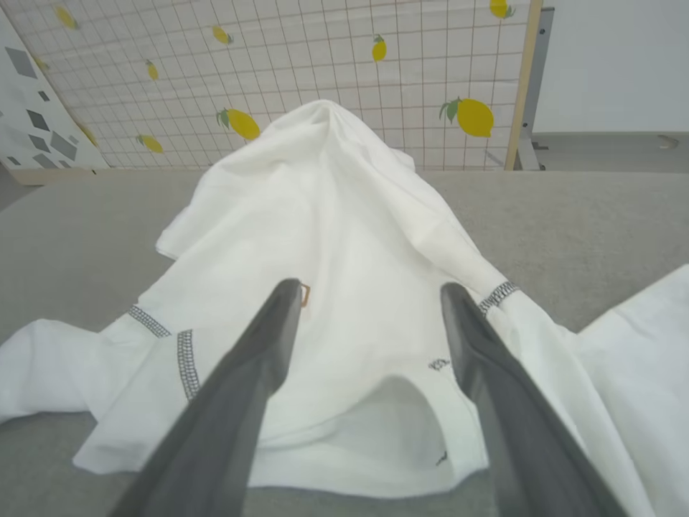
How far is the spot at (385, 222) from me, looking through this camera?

274 millimetres.

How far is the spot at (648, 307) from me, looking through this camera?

196 millimetres.

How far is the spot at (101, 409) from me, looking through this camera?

221 millimetres.

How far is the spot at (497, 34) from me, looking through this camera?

660 millimetres.

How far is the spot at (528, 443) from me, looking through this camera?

62 millimetres.

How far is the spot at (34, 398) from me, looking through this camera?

228 millimetres.

